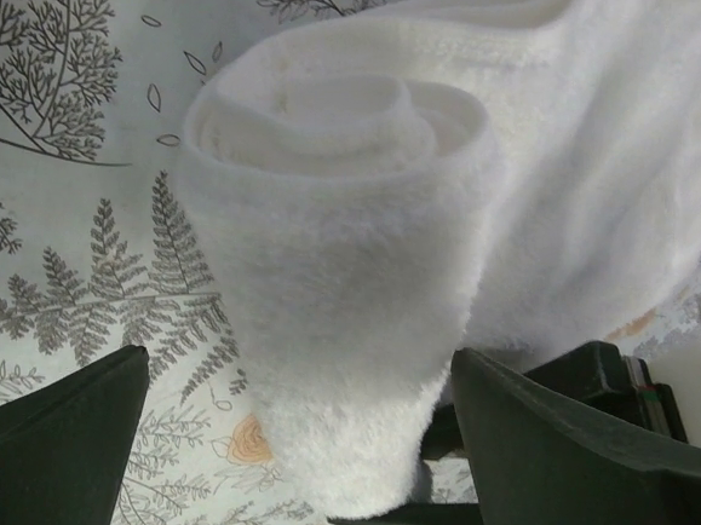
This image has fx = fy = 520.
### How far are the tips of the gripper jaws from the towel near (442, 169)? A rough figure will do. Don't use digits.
Seven centimetres.

